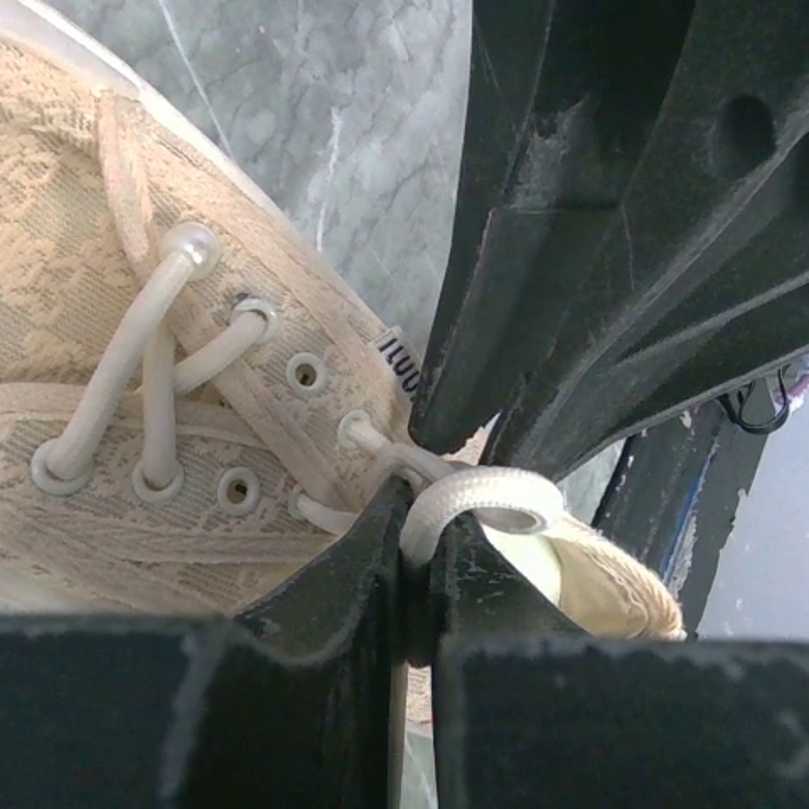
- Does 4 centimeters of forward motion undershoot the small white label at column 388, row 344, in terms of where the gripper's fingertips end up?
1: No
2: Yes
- 1
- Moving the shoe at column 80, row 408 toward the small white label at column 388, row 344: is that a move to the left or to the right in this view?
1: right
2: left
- 1
